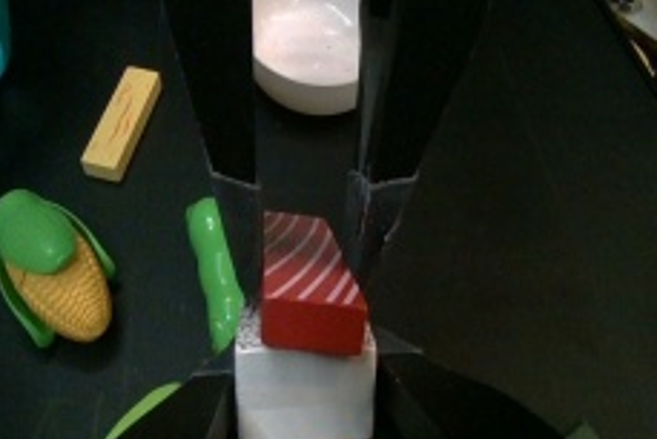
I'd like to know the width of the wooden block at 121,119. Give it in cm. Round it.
3 centimeters
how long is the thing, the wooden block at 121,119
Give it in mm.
77 millimeters
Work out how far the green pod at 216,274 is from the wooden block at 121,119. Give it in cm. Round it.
13 centimeters
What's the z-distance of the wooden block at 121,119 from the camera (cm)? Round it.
30 centimeters
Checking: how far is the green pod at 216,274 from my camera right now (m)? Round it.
0.23 meters
